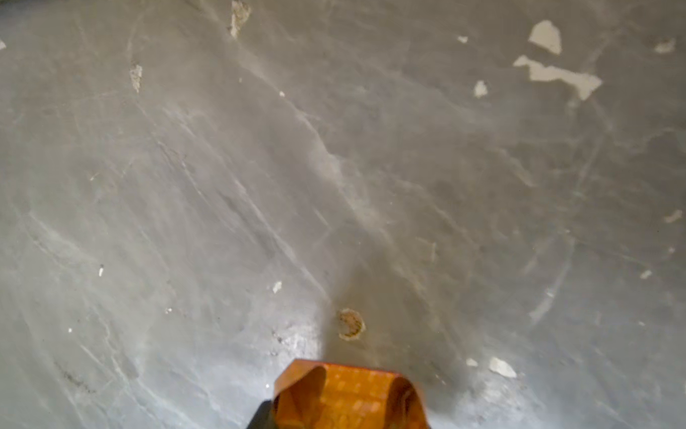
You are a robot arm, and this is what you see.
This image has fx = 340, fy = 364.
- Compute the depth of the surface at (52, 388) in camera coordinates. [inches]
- Roughly 5.5 in from the viewpoint.
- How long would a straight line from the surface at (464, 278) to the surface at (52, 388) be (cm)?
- It's about 17.6 cm.
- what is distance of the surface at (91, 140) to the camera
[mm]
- 126 mm.
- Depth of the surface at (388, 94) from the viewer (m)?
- It's 0.109 m away.
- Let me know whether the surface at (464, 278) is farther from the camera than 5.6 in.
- no
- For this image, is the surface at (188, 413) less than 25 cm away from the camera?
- yes
